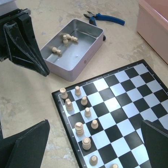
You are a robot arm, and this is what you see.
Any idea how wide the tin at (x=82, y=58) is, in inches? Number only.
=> 5.2
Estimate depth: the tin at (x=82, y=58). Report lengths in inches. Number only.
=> 17.0
